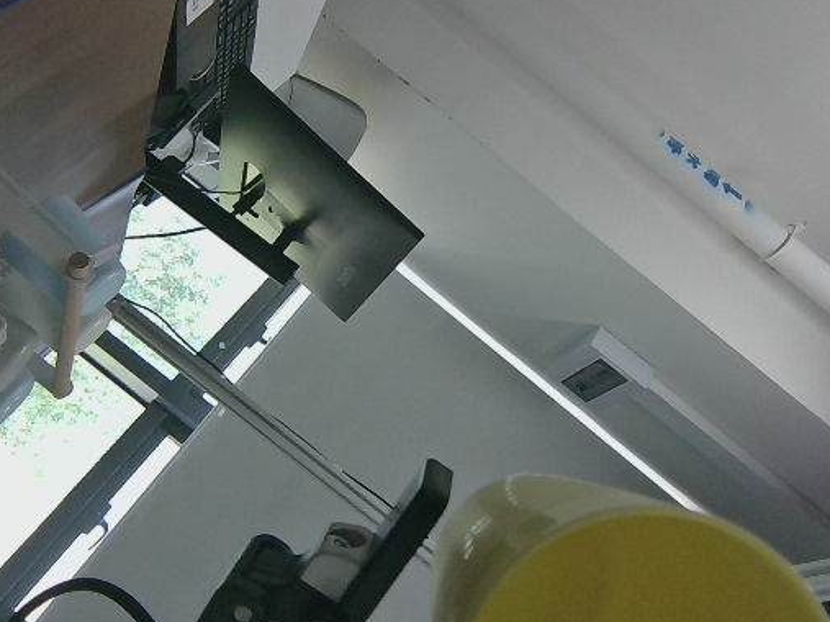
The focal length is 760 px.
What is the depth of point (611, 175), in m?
2.437
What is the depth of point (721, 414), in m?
2.546
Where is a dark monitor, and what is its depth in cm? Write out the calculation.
Pixel: (306, 202)
Endpoints: (221, 125), (383, 278)
Apparent size = sqrt((383 - 221)^2 + (278 - 125)^2) = 223 px
Physical size ≈ 31.5 cm
Depth = focal length * physical size / apparent size = 760 * 31.5 / 223 = 107.4 cm
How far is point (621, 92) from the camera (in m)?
2.625
